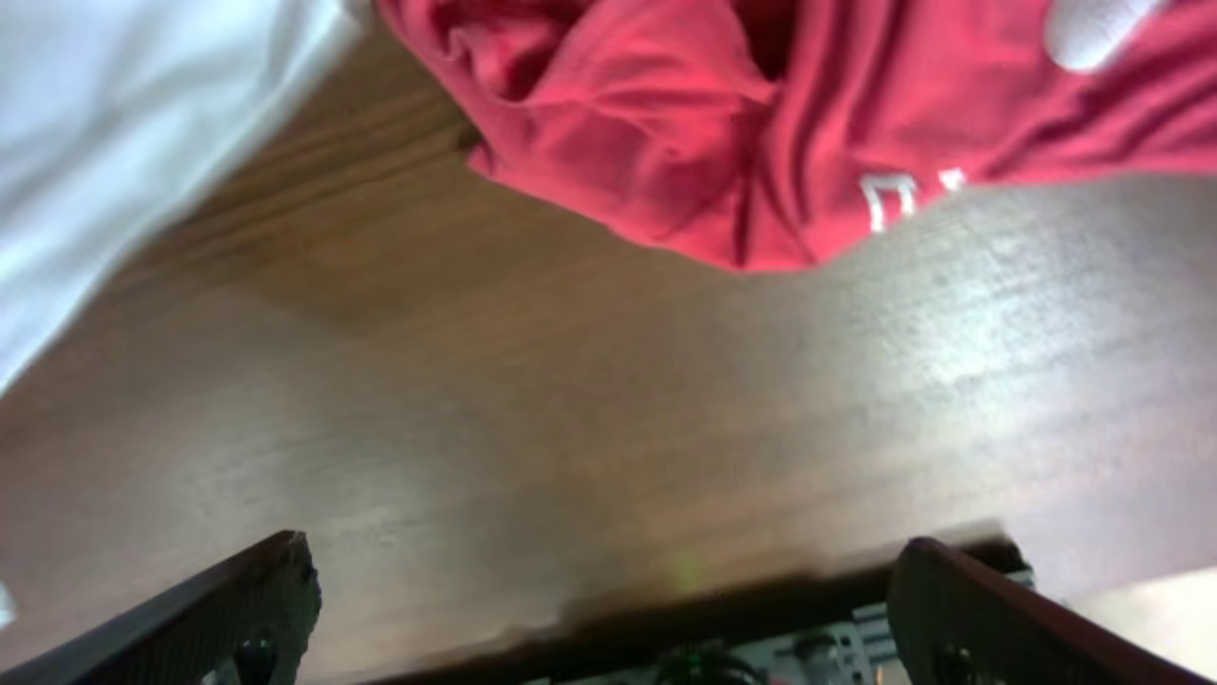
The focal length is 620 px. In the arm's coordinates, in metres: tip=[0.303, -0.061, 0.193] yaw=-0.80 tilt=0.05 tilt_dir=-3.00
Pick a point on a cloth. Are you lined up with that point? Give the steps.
Cloth: at (746, 126)
Going straight down, the gripper lands at: (618, 235)
Gap right in the image ≈ 0.050 m
Gap up in the image ≈ 0.040 m
Image right, in the arm's axes = (cos(yaw), sin(yaw)) = (cos(-0.80), sin(-0.80)) = (0.697, -0.717)
Image up, in the arm's axes = (-sin(yaw), cos(yaw)) = (0.717, 0.697)
Move = gap right * image right + gap up * image up = 0.050 * (0.697, -0.717) + 0.040 * (0.717, 0.697) = (0.064, -0.008) m
Target = tip + move = (0.303, -0.061) + (0.064, -0.008) = (0.367, -0.069) m
Distance to move = sqrt(0.064^2 + (-0.008)^2) = 0.064 m
Lined up (within 0.02 m)? 0.064 >= 0.02, so no
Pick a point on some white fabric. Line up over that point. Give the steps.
White fabric: at (149, 84)
Going straight down, the gripper lands at: (618, 235)
Gap right in the image ≈ -0.200 m
Gap up in the image ≈ 0.054 m
Image right, in the arm's axes = (cos(yaw), sin(yaw)) = (cos(-0.80), sin(-0.80)) = (0.697, -0.717)
Image up, in the arm's axes = (-sin(yaw), cos(yaw)) = (0.717, 0.697)
Move = gap right * image right + gap up * image up = -0.200 * (0.697, -0.717) + 0.054 * (0.717, 0.697) = (-0.101, 0.181) m
Target = tip + move = (0.303, -0.061) + (-0.101, 0.181) = (0.202, 0.120) m
Distance to move = sqrt((-0.101)^2 + 0.181^2) = 0.207 m
Lined up to begin with (within 0.02 m)? 0.207 >= 0.02, so no
